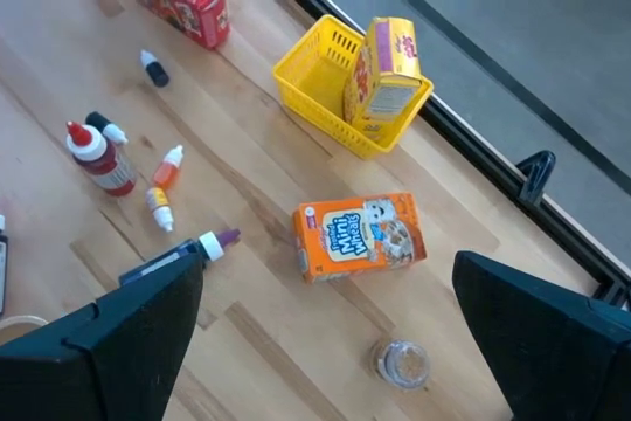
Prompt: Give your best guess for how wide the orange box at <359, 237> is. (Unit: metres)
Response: 0.074 metres

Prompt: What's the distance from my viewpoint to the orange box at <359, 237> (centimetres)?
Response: 37.7 centimetres

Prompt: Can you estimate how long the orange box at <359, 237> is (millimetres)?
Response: 126 millimetres

